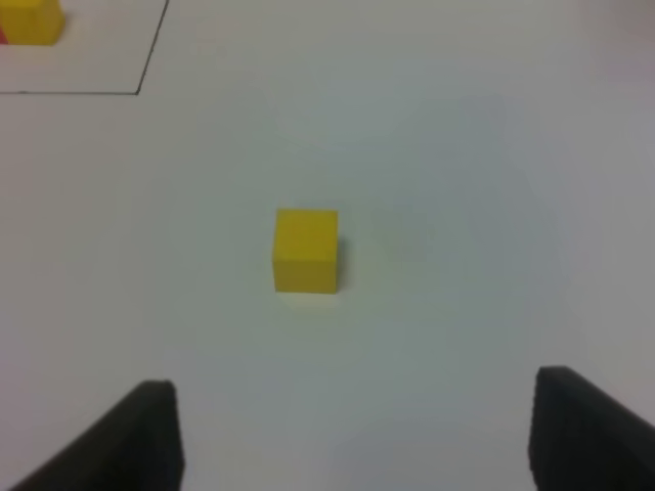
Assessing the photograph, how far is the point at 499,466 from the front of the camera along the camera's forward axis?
34.0 cm

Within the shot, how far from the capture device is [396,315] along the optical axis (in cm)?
39.8

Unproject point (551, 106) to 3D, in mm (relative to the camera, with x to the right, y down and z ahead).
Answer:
(185, -117, 524)

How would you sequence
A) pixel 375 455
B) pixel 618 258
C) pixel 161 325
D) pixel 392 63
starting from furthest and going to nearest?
1. pixel 392 63
2. pixel 618 258
3. pixel 161 325
4. pixel 375 455

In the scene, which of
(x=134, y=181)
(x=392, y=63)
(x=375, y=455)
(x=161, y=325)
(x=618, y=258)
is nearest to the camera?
(x=375, y=455)

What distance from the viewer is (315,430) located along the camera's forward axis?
0.35 m

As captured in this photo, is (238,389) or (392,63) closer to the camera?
(238,389)

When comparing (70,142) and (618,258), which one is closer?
(618,258)

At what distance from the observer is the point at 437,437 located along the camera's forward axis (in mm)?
349

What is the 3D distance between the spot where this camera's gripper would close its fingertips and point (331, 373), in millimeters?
256

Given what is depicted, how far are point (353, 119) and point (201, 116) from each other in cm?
12.4

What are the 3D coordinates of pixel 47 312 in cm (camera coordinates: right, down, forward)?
(-17.7, 4.1, 39.4)

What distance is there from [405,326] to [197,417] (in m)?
0.14

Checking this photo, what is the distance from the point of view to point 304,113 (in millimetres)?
514

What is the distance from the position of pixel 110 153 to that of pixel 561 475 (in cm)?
44.1

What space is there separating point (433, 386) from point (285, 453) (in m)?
0.10

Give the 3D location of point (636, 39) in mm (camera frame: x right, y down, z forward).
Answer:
(285, -193, 585)

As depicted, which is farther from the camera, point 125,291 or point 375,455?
point 125,291

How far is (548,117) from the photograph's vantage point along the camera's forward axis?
1.694 feet

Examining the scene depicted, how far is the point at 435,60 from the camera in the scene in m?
0.56

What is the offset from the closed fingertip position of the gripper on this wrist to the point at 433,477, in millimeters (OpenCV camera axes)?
(53, 94, 216)

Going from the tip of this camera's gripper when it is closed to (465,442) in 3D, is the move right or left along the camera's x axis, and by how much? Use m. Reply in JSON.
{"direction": "right", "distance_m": 0.073}

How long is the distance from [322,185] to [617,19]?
14.05 inches

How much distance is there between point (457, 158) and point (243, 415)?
0.26 meters

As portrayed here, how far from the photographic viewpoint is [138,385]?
0.36m

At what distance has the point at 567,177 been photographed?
0.47 meters

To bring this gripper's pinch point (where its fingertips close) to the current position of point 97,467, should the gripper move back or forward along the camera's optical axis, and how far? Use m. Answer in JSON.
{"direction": "back", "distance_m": 0.034}
